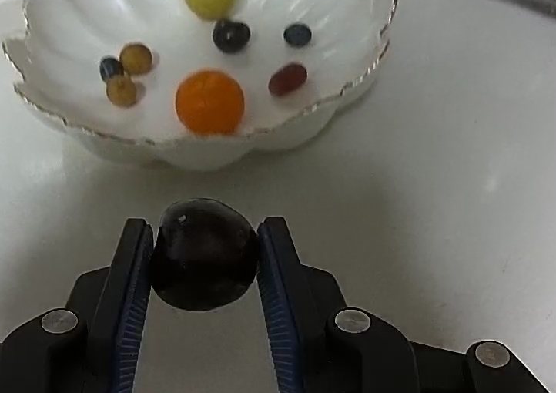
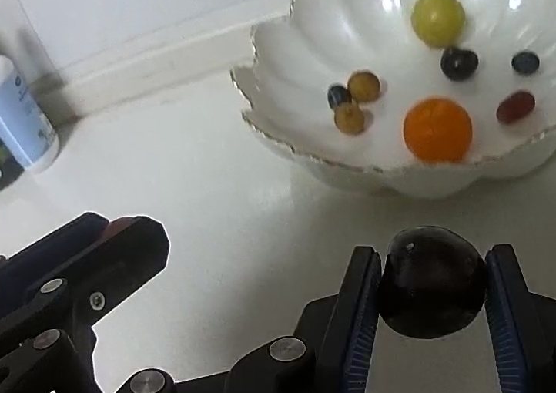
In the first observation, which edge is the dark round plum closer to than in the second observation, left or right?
Left.

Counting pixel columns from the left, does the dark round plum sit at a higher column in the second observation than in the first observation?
Yes.

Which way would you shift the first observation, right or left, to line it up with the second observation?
Right.

